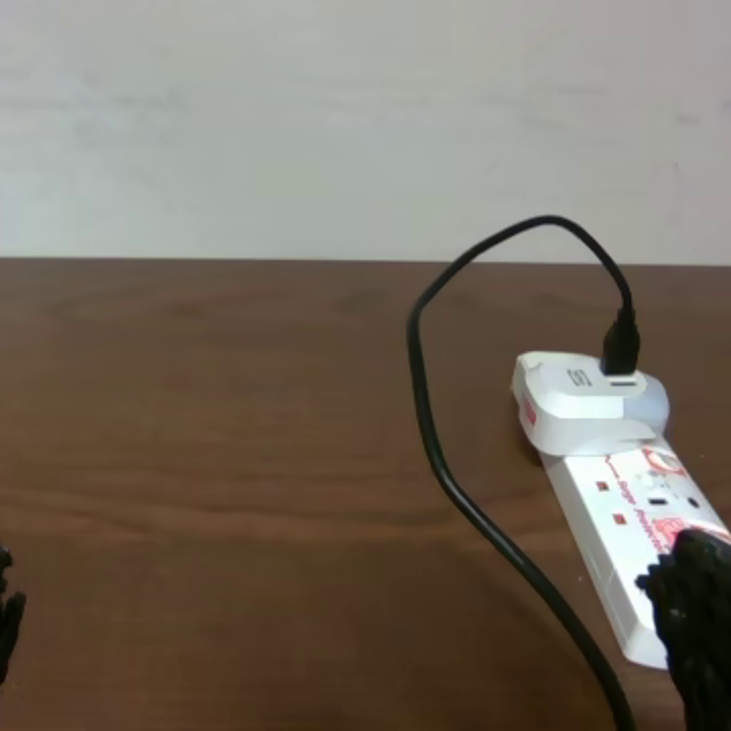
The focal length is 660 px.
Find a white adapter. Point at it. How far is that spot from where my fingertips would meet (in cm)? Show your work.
Where the fingertips would meet: pixel (313, 604), depth ≈ 9.5 cm
White adapter: pixel (593, 415), depth ≈ 32.8 cm
Forward = object depth − fingertip depth = 32.8 − 9.5 = 23.3 cm
Right of the fingertips ≈ 14.0 cm
Down from the fingertips ≈ -0.8 cm
Distance = √(forward² + right² + down²) = √(23.3² + 14.0² + (-0.8)²) = 27.2 cm
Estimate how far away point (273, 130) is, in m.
0.563
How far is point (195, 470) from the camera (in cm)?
37.1
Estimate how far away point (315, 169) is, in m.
0.580
